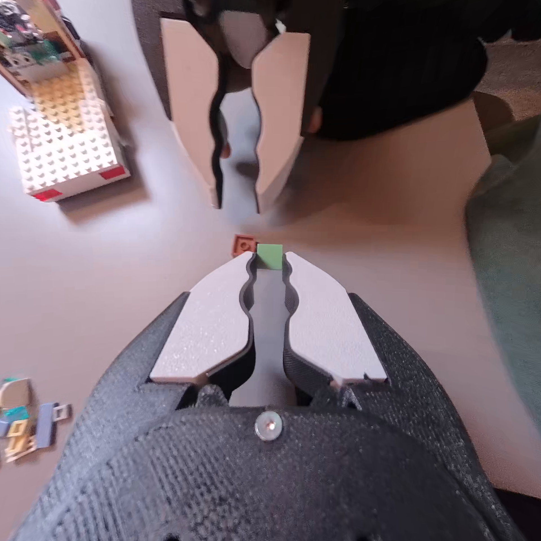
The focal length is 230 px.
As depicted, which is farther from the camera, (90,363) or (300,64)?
(90,363)

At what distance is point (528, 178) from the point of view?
13.8 centimetres

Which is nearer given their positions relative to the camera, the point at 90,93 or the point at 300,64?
the point at 300,64

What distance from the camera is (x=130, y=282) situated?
16.6cm

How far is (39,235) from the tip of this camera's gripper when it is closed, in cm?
18.0

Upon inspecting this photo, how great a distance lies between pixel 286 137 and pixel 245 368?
0.120 m

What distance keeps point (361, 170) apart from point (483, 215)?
92 millimetres

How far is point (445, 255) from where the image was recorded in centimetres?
17.2

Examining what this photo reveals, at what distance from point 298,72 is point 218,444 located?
150 mm

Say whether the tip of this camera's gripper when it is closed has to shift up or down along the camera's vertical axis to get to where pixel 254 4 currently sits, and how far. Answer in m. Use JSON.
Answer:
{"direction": "up", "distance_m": 0.112}

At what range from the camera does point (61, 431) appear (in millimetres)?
142

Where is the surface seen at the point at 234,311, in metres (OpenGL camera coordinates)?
(-0.013, -0.015, -0.085)

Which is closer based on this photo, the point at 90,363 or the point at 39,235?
the point at 90,363

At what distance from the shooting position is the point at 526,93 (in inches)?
46.95

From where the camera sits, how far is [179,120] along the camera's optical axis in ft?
0.416

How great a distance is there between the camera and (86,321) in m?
0.159

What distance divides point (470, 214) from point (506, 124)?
0.126 meters

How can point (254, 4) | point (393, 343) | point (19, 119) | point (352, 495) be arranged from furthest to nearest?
point (19, 119) > point (254, 4) > point (393, 343) > point (352, 495)

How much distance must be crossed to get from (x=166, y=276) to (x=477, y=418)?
0.749ft

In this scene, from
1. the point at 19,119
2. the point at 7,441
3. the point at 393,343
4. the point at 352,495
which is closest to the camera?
the point at 352,495

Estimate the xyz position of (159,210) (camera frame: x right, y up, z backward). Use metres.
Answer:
(-0.089, 0.048, -0.181)

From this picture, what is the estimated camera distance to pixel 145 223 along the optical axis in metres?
0.178

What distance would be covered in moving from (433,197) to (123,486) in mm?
236

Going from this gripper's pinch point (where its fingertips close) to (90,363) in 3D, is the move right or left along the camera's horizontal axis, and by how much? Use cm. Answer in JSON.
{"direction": "left", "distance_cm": 12.1}

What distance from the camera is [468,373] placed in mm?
152

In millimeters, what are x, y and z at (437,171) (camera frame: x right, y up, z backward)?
(140, 83, -191)

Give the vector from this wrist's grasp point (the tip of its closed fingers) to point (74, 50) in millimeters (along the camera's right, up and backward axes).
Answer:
(-157, 168, -38)
